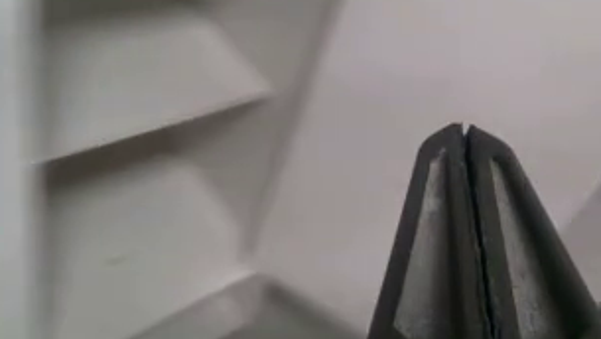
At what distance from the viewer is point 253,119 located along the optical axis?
0.400m

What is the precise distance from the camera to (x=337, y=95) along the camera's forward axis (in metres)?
0.358

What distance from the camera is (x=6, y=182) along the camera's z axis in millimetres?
247

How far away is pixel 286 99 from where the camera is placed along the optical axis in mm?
372

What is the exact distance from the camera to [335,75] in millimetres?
349

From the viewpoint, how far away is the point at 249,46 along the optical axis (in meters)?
0.377

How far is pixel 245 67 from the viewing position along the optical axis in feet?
1.267
